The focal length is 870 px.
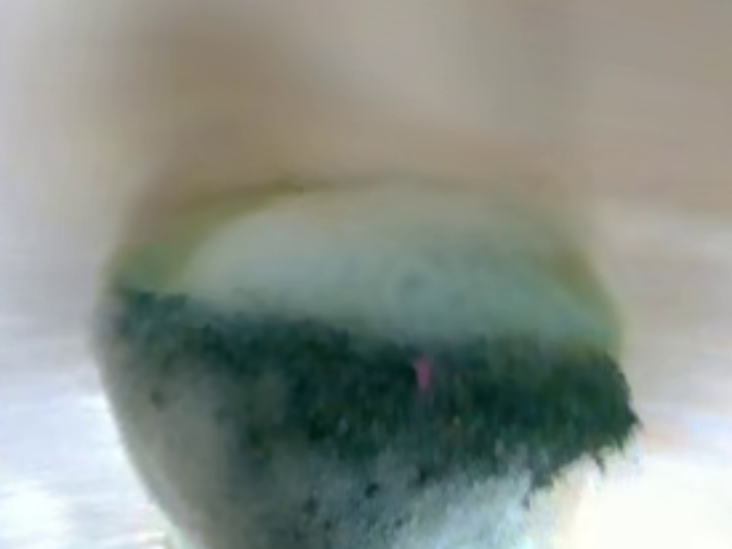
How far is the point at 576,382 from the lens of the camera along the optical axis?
88mm

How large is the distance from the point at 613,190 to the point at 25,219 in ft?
0.197

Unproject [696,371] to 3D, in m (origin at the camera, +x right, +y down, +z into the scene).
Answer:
(0.038, 0.011, 0.100)

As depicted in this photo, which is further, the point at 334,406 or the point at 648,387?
the point at 648,387

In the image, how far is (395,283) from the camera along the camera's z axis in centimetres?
8.1

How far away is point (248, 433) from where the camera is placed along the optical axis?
0.078m

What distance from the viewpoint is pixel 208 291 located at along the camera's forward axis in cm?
8.0

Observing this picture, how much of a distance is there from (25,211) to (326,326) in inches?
1.23

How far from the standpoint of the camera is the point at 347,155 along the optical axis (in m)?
0.082

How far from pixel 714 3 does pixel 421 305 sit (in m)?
0.044

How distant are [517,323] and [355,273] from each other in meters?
0.017

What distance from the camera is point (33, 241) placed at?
0.083 meters

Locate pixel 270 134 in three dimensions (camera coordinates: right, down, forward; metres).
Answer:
(-0.009, -0.013, 0.081)

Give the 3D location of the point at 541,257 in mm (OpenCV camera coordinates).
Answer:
(18, -2, 87)

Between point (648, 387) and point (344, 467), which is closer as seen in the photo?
point (344, 467)

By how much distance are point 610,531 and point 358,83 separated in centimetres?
5.9

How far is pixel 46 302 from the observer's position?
0.276ft

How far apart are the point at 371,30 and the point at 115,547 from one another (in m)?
0.060

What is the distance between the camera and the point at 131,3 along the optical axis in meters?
0.081

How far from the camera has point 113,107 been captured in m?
0.081
